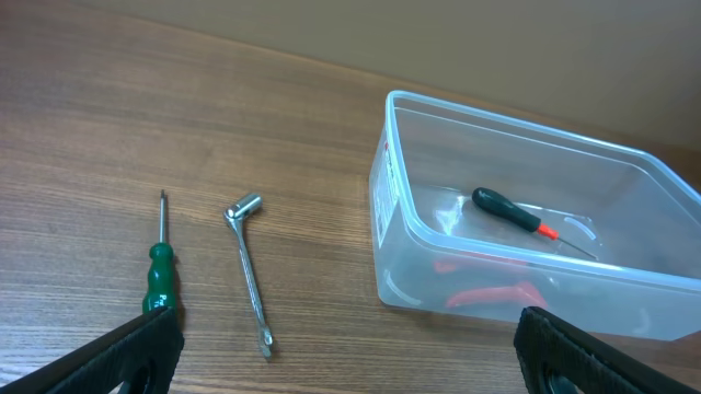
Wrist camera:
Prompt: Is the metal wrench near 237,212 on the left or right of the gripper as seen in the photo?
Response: left

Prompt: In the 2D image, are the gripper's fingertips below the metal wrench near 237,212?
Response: yes

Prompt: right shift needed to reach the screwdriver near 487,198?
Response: yes

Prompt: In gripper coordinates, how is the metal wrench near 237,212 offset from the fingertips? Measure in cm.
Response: left: 9.4 cm, then down: 6.9 cm, then forward: 18.9 cm

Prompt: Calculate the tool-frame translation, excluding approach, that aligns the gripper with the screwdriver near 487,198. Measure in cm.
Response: right: 14.9 cm, then down: 9.8 cm

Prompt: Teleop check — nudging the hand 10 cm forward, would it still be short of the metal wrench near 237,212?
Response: yes

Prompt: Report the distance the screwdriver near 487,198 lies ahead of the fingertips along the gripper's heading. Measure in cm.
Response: 27.7 cm

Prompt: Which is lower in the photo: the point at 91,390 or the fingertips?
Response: the point at 91,390

